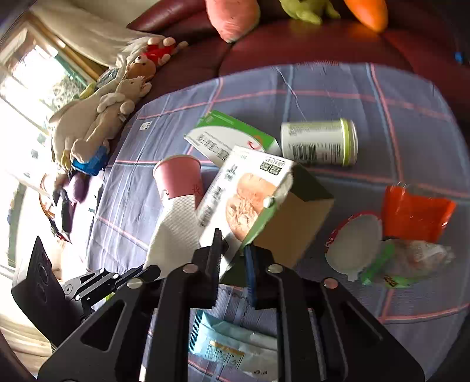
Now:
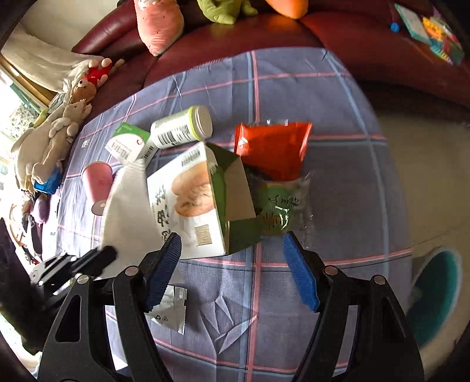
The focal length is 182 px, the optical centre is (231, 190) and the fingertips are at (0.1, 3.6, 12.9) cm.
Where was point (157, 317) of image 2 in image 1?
[256, 372]
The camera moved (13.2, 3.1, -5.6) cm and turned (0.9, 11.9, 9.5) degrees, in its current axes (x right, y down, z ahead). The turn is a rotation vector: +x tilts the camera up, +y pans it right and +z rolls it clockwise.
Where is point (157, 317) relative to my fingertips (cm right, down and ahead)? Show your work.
Match in image 1: (256, 372)
Lens distortion: too large to triangulate
Depth by eye ~ 17.9 cm
Right of the camera ~ -9.7 cm
Down from the camera ~ 16.5 cm
From the fingertips = (right, down, depth) - fingertips = (-9.7, 16.5, 17.9) - (0.1, 3.6, 12.9) = (-9.8, 12.9, 5.0) cm
Between the fingers? no
